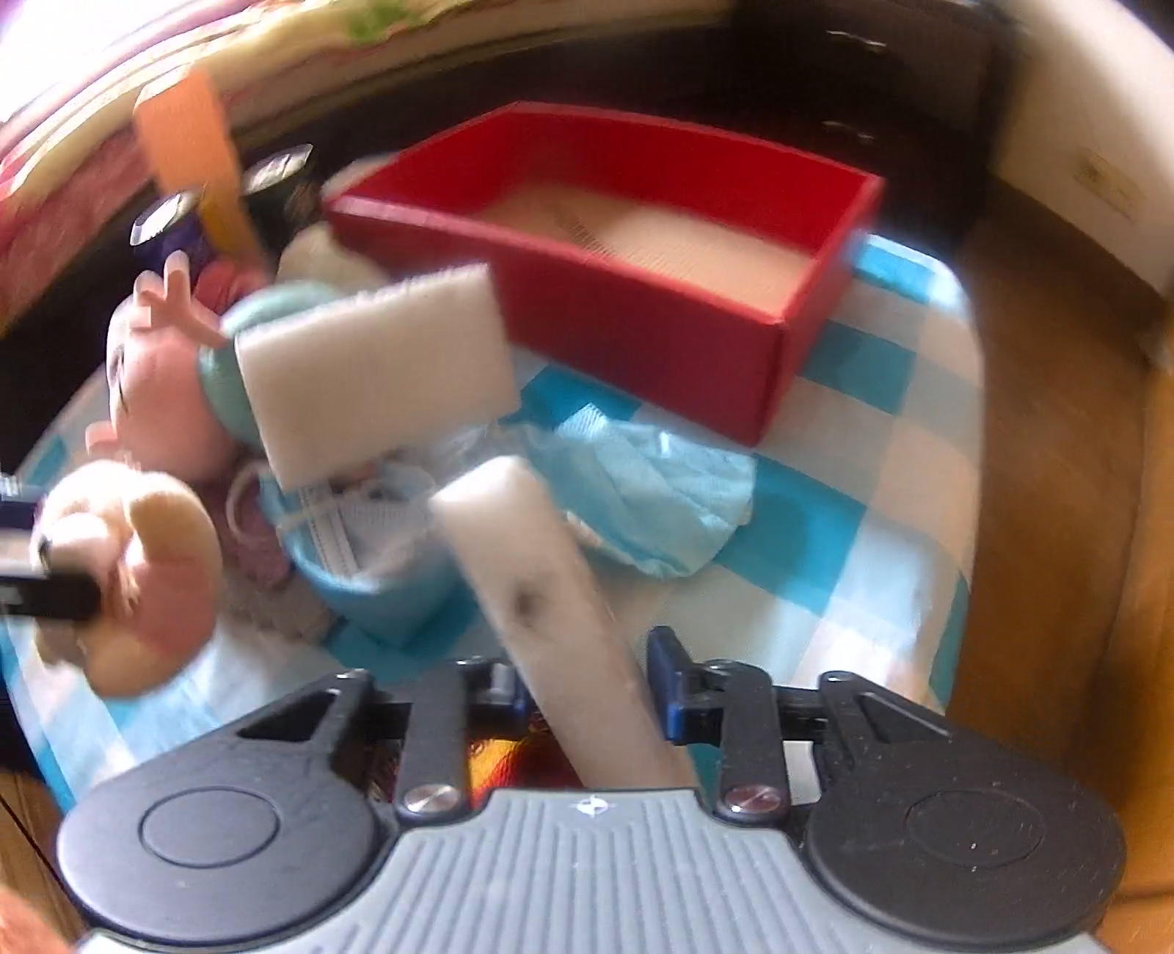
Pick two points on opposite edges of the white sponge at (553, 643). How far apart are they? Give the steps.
True size ~ 2.1 cm
Edges: (514, 665), (610, 612)
Size in pixels = sqrt((610 - 514)**2 + (665 - 612)**2) = 110 px
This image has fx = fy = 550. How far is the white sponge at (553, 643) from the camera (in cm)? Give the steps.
Depth = focal length * true size / size in pixels = 550 * 2.1 / 110 = 10.5 cm
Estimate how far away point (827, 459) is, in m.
0.219
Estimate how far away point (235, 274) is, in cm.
22.7
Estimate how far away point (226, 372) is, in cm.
17.3
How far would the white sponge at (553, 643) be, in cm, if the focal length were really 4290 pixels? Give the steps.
Depth = focal length * true size / size in pixels = 4290 * 2.1 / 110 = 81.9 cm
